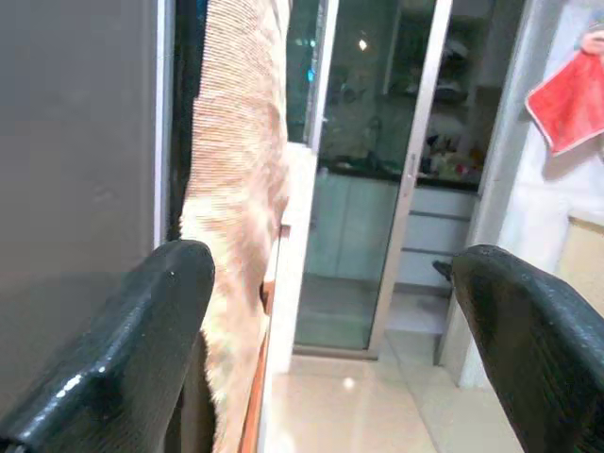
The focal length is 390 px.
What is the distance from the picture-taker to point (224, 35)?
0.191 meters

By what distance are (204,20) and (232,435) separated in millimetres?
269

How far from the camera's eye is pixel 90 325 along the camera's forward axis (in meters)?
0.062

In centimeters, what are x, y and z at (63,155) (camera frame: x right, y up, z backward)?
(-12.2, 3.7, -19.4)

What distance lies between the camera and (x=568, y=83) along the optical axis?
1.105m

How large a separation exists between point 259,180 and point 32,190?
5.12 inches

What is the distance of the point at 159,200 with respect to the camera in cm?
20.0

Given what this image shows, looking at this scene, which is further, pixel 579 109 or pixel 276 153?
pixel 579 109

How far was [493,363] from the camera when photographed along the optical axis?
0.270 feet

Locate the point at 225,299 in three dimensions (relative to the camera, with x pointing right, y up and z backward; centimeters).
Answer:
(-4.7, -4.3, -23.0)

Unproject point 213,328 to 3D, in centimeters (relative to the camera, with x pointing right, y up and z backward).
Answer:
(-5.1, -5.8, -21.9)

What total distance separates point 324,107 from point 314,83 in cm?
7.5

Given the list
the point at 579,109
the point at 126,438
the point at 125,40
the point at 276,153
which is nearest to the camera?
the point at 126,438

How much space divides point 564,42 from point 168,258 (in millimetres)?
1406

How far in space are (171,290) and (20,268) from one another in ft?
0.623

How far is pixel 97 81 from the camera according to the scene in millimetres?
185

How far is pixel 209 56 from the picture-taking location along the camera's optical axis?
0.617ft

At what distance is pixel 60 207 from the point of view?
20.2 centimetres

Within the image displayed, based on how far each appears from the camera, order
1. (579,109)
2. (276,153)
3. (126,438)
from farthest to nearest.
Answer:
1. (579,109)
2. (276,153)
3. (126,438)

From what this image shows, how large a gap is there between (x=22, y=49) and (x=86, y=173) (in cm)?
6.2

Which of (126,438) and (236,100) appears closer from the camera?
(126,438)

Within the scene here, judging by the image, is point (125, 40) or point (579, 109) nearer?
point (125, 40)

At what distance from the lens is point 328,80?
48.52 inches
